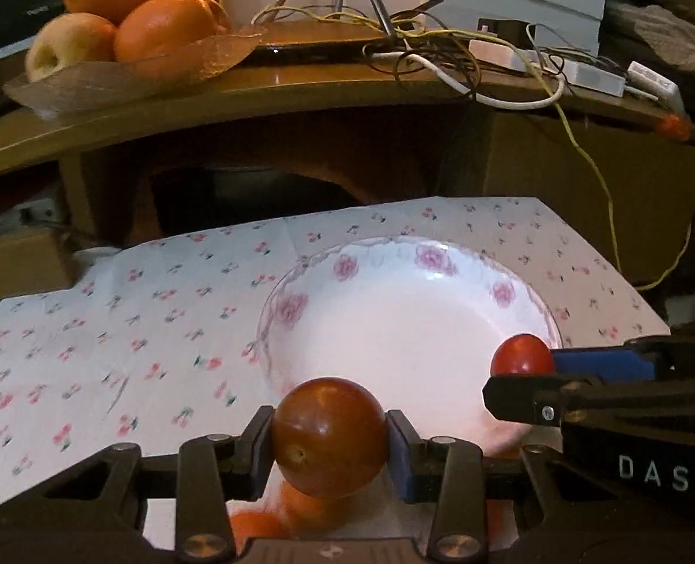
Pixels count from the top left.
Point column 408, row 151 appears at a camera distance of 546 mm.
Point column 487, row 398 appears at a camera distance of 156 mm.
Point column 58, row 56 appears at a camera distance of 245 mm.
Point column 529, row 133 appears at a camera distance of 414 mm.
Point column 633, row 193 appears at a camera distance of 479 mm.
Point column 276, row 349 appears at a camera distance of 246 mm.
